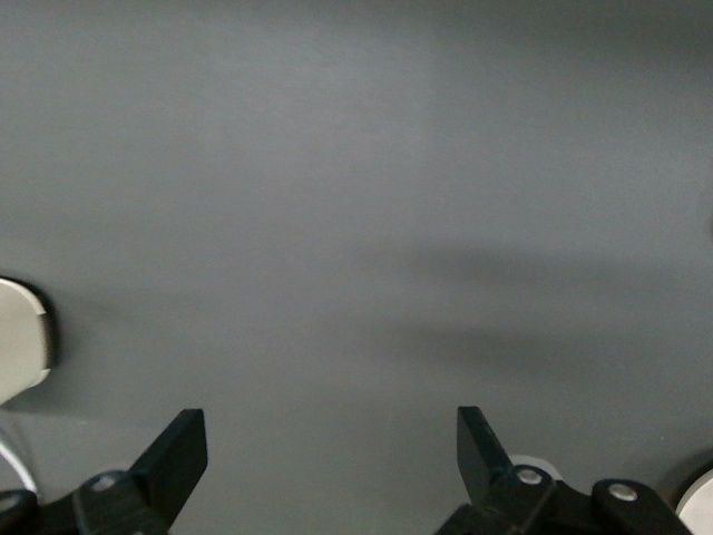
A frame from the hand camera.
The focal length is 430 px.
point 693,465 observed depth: 0.48 m
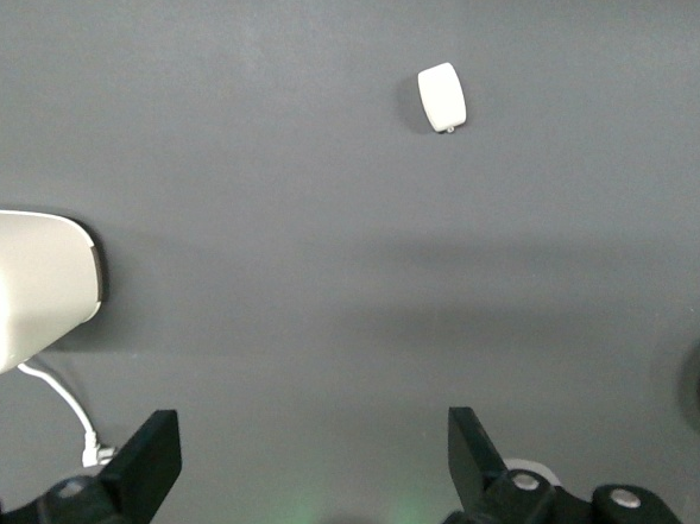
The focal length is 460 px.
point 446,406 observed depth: 0.59 m
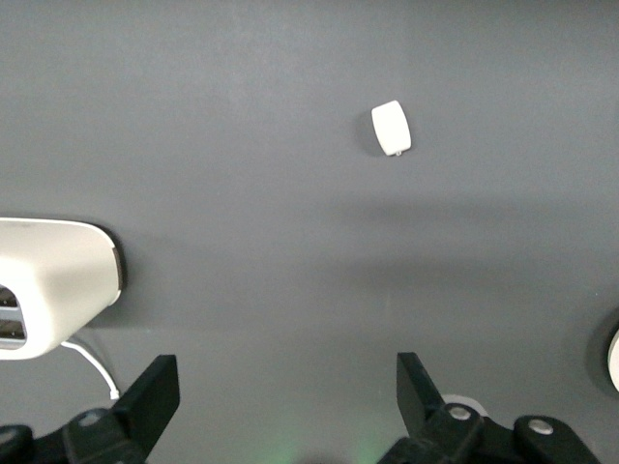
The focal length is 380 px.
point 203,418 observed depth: 0.65 m
